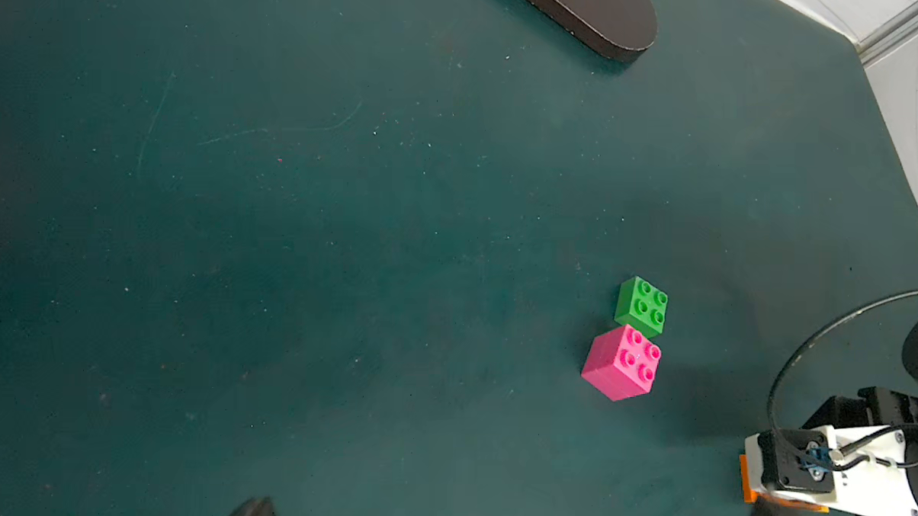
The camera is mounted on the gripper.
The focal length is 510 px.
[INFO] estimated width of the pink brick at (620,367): 4.6 cm.
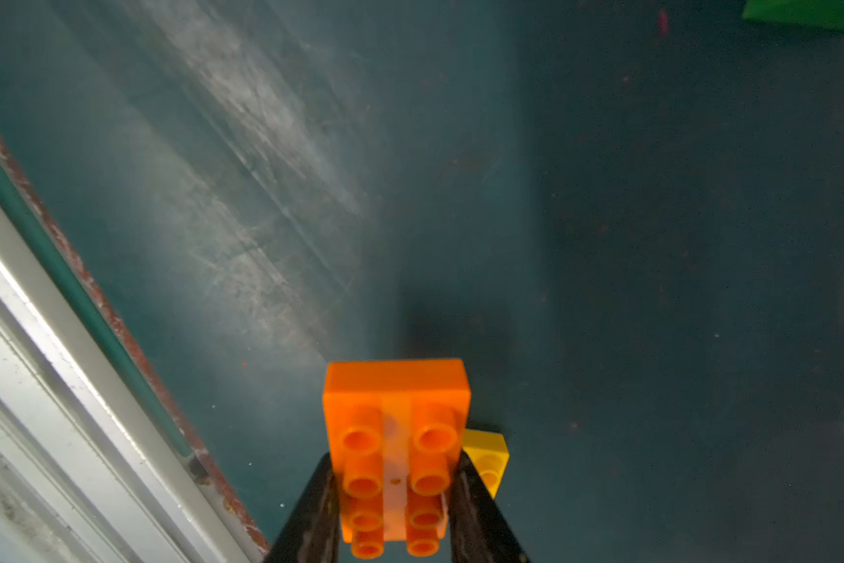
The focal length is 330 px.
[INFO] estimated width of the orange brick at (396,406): 3.0 cm.
